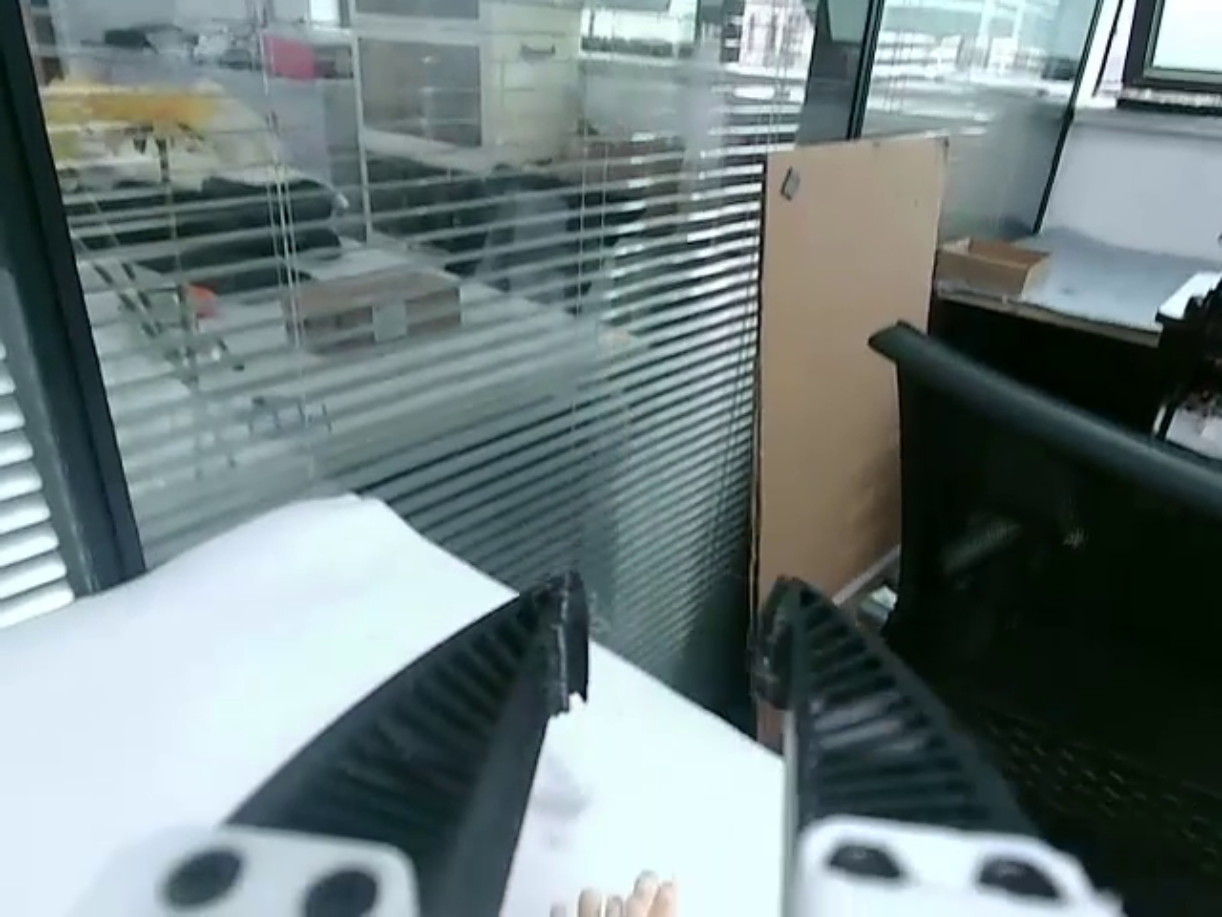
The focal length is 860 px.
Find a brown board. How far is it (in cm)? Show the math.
Position in the image: (850, 209)
Edges: (840, 588), (856, 141)
Apparent span = sqrt((856 - 840)^2 + (588 - 141)^2) = 447 px
Real span: about 66.5 cm
Distance from the camera = focal length * real span / apparent span = 860 * 66.5 / 447 = 127.9 cm
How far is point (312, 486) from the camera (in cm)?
72.9
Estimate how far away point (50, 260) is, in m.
0.50
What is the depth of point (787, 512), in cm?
120.3
